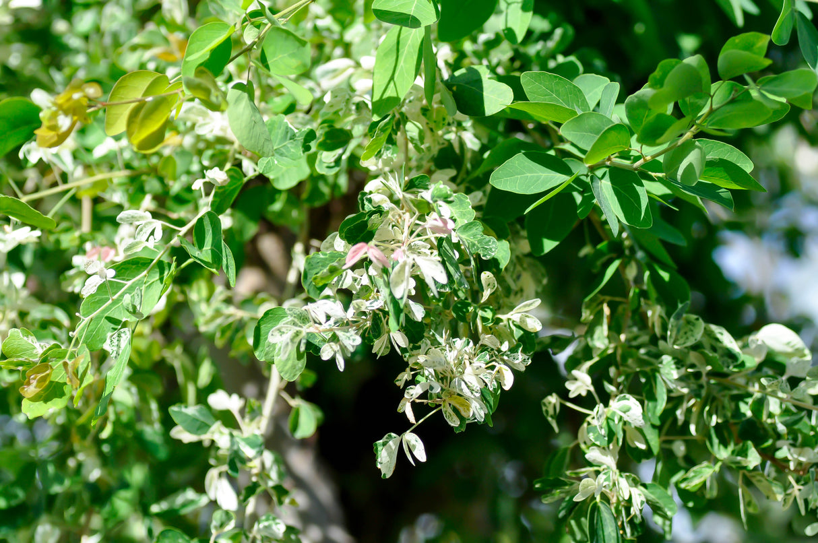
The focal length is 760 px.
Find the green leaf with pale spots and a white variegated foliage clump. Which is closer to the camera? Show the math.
Green leaf with pale spots: pixel (395, 68), depth: about 42.1 cm
White variegated foliage clump: pixel (419, 305), depth: about 37.4 cm
Compare the depths: 37.4 < 42.1
Closer: white variegated foliage clump
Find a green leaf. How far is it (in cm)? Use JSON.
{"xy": [117, 369], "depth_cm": 39.8}
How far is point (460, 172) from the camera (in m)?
0.500
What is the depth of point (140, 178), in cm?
59.7
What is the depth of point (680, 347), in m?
0.485
